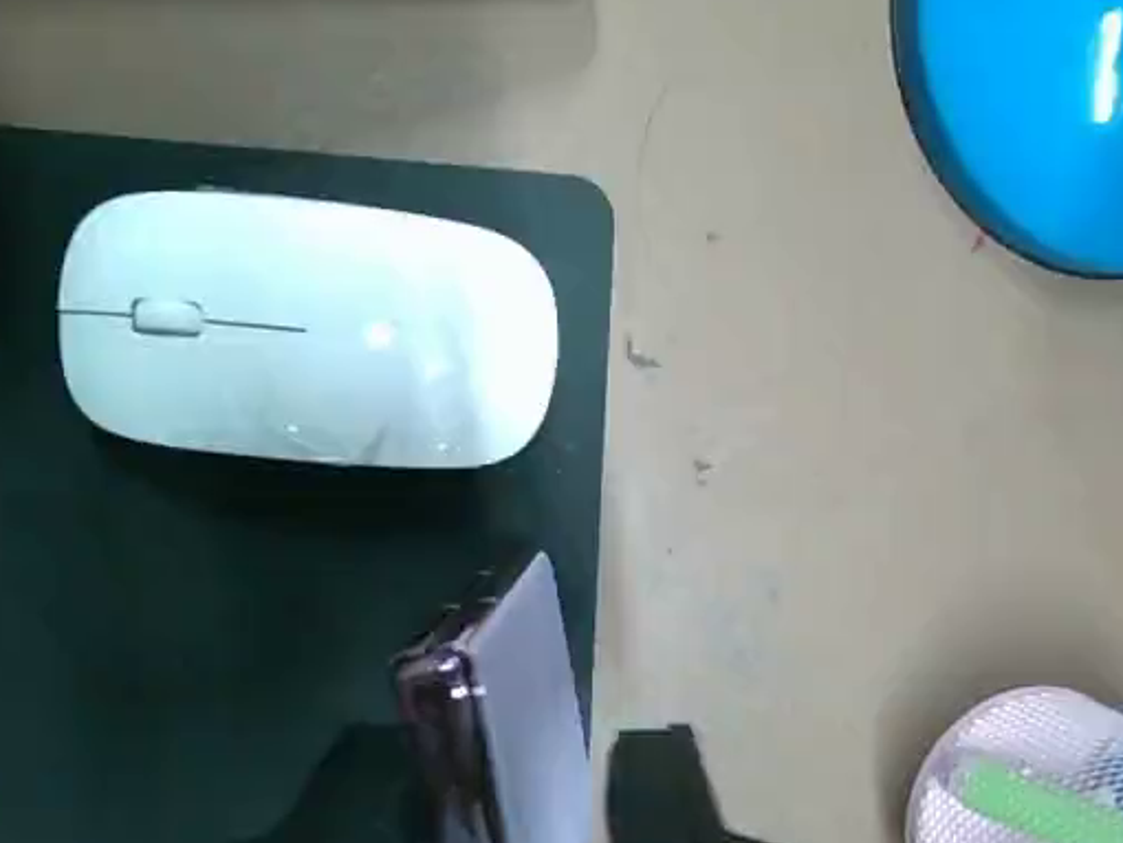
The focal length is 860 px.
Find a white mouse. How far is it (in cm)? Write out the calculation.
Position in the image: (309, 331)
Edge pixels: (59, 305), (558, 355)
Apparent size = sqrt((558 - 59)^2 + (355 - 305)^2) = 501 px
True size: about 11.0 cm
Distance = focal length * true size / apparent size = 860 * 11.0 / 501 = 18.9 cm
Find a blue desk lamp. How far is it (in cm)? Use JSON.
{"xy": [1084, 95], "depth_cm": 22.8}
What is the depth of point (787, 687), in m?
0.24
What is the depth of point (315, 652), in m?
0.22
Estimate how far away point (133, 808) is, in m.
0.21
